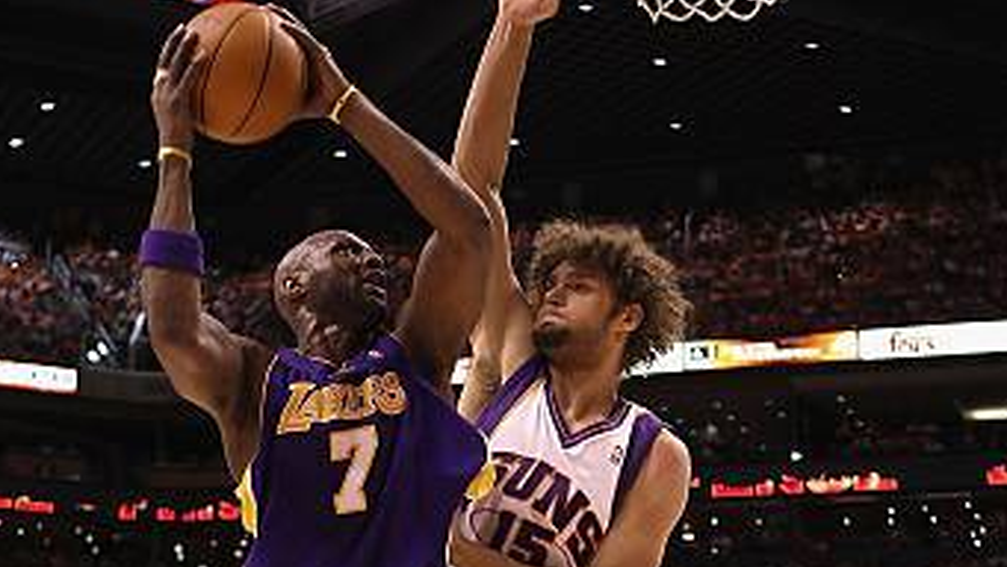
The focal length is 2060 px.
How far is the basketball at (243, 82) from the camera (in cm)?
376.4
